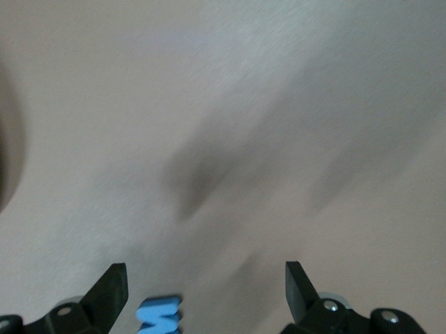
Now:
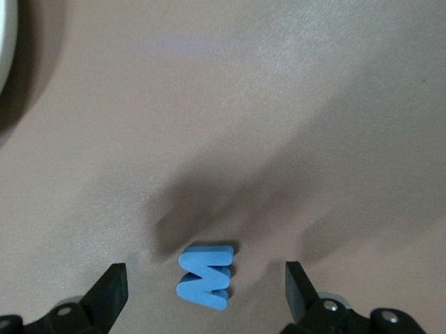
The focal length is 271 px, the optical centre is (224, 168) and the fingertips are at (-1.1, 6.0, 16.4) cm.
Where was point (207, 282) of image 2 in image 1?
[159, 328]
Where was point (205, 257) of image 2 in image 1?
[157, 310]
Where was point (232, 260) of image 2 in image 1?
[177, 308]
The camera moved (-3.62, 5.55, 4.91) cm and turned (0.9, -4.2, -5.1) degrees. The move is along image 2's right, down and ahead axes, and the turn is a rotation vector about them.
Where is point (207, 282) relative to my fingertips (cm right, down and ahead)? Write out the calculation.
Match in image 1: (159, 328)
Lens distortion: small
With the camera's turn undone = (159, 328) rotated by (-0.9, 4.2, 5.1) degrees = (165, 326)
Shift in y = 326 - 282 = 44 px
Pixels from centre = 326 - 168 = 158 px
Depth = (focal length × move down - pixels from centre × move ahead) / shift = (271 × 5.55 - 158 × 4.91) / 44 = (1504.05 - 775.78) / 44 = 728.27 / 44 = 16.6 cm
Right of the camera ≈ -1.1 cm
Down from the camera ≈ 7.1 cm
From the fingertips = (right, down, depth) - fingertips = (-1.1, 7.1, 16.6) - (-1.1, 6.0, 16.4) = (0.0, 1.1, 0.2) cm
If I closed now, would that point be between the fingertips? maybe
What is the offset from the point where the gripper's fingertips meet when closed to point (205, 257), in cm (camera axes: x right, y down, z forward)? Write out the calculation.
Match in image 1: (157, 310)
Lens distortion: small
With the camera's turn undone = (157, 310) rotated by (-0.9, 4.2, 5.1) degrees = (165, 307)
Shift in y = 307 - 257 = 50 px
Pixels from centre = 307 - 168 = 139 px
Depth = (focal length × move down - pixels from centre × move ahead) / shift = (271 × 5.55 - 139 × 4.91) / 50 = (1504.05 - 682.49) / 50 = 821.56 / 50 = 16.4 cm
Right of the camera = (x - centre x) × depth / focal length = (205 - 224) × 16.4 / 271 = -1.1 cm
Down from the camera = (y - centre y) × depth / focal length = (257 - 168) × 16.4 / 271 = 5.4 cm
From the fingertips = (right, down, depth) - fingertips = (-1.1, 5.4, 16.4) - (-1.1, 6.0, 16.4) = (0.0, -0.6, 0.0) cm
If I closed now, would that point be between the fingertips? yes
